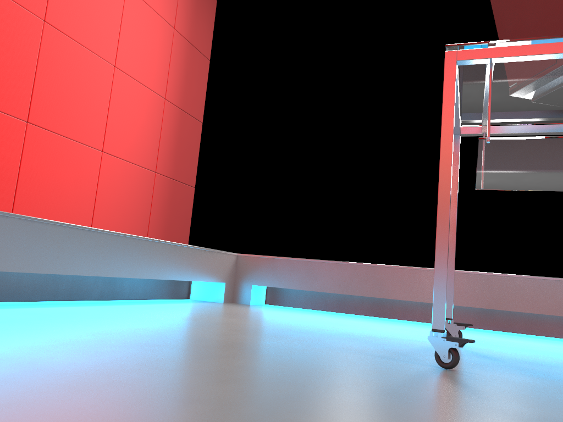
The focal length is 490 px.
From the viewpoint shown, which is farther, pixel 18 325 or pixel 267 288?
pixel 267 288

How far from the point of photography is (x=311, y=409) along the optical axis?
0.58 meters

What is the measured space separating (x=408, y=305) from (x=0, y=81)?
2.12 meters

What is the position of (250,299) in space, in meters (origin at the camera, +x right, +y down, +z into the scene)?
(-0.16, 0.45, 2.46)

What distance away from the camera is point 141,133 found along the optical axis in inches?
119

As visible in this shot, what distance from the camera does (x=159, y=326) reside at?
1.23 m

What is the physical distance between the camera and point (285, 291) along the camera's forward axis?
2.61 meters

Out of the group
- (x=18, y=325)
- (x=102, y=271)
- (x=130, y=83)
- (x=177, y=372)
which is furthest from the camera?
(x=130, y=83)

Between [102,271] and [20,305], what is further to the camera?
[102,271]

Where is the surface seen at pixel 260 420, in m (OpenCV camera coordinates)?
(-0.02, 0.22, 0.51)

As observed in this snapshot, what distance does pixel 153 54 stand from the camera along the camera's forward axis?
3102mm

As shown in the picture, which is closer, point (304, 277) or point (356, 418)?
point (356, 418)

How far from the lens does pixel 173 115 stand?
3332 millimetres

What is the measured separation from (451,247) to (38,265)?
1211 mm

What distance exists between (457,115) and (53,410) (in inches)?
49.0

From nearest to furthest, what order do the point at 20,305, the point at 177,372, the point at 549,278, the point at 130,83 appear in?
the point at 177,372 → the point at 20,305 → the point at 549,278 → the point at 130,83

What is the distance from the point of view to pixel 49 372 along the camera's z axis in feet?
2.09

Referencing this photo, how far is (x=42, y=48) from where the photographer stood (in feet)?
7.57

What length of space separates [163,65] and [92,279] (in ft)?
6.01

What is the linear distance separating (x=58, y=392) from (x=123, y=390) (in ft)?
0.24

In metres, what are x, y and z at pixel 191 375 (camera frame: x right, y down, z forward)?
(-0.13, 0.24, 0.70)

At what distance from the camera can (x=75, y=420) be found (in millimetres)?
457

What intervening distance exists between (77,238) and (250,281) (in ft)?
3.68
